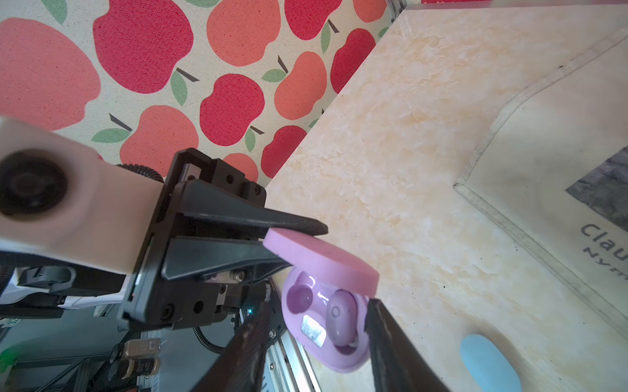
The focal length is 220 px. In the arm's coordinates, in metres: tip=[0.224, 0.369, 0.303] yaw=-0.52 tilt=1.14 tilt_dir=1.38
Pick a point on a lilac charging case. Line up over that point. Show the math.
Lilac charging case: at (319, 342)
Going straight down, the gripper lands at: (325, 315)
Error right in the image ≈ -0.007 m
Error up in the image ≈ -0.010 m
Image right, in the arm's axes = (cos(yaw), sin(yaw)) = (cos(-0.52), sin(-0.52)) = (0.868, -0.497)
Image up, in the arm's axes = (-sin(yaw), cos(yaw)) = (0.497, 0.868)
Move = error right · image right + error up · image up = -0.007 · (0.868, -0.497) + (-0.010) · (0.497, 0.868) = (-0.011, -0.005) m
New position = tip + move = (0.224, 0.369) + (-0.011, -0.005) = (0.213, 0.364) m
Distance to move = √((-0.011)² + (-0.005)²) = 0.012 m
Lined up before the move (within 0.02 m)? 0.012 < 0.02, so yes
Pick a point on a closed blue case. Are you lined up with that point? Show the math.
Closed blue case: at (489, 363)
Going straight down, the gripper lands at: (325, 315)
Error right in the image ≈ 0.045 m
Error up in the image ≈ -0.028 m
Image right, in the arm's axes = (cos(yaw), sin(yaw)) = (cos(-0.52), sin(-0.52)) = (0.868, -0.497)
Image up, in the arm's axes = (-sin(yaw), cos(yaw)) = (0.497, 0.868)
Move = error right · image right + error up · image up = 0.045 · (0.868, -0.497) + (-0.028) · (0.497, 0.868) = (0.025, -0.047) m
New position = tip + move = (0.224, 0.369) + (0.025, -0.047) = (0.249, 0.322) m
Distance to move = √(0.025² + (-0.047)²) = 0.053 m
Lined up (within 0.02 m)? 0.053 ≥ 0.02, so no
